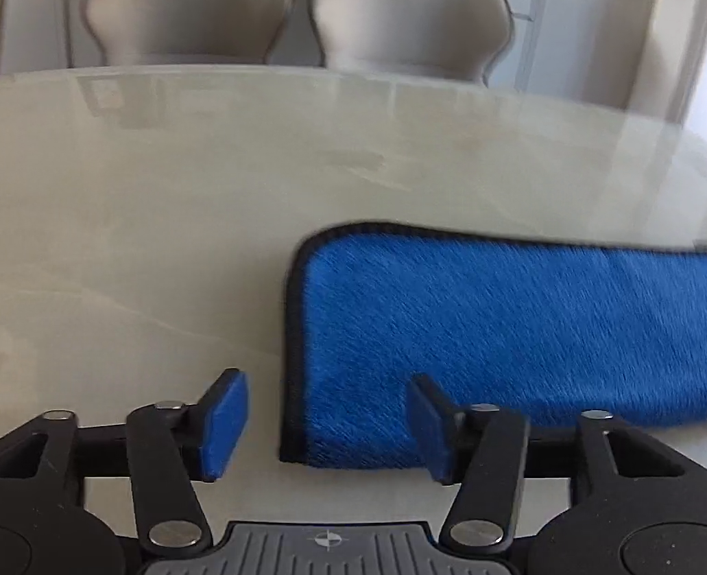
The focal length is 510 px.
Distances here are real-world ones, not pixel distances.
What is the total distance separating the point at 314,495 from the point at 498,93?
505 millimetres

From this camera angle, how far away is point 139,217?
0.880 feet

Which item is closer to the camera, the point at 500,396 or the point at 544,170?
the point at 500,396

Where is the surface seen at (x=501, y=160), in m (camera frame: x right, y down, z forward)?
(0.119, -0.099, 0.385)

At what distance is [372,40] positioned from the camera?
0.958 meters

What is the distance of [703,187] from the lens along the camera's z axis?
0.428 m

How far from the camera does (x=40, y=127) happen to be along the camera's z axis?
35.3 centimetres

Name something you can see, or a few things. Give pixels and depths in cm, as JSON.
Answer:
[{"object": "blue plush black-edged towel", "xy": [529, 329], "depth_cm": 22.4}, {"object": "pale glossy marble table", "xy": [118, 246], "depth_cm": 24.6}]

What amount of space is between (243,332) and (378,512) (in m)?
0.096

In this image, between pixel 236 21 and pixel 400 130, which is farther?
pixel 236 21

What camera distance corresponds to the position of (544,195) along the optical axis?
34.9 cm

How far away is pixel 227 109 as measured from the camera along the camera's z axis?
16.01 inches

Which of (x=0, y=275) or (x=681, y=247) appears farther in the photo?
(x=681, y=247)

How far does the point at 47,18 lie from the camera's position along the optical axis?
3.119 feet

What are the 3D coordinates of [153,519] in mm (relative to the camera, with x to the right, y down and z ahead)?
(-27, 33, 63)

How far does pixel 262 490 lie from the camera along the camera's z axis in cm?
15.7

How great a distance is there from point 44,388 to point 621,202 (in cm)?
40.1

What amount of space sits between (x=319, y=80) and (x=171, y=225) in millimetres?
290
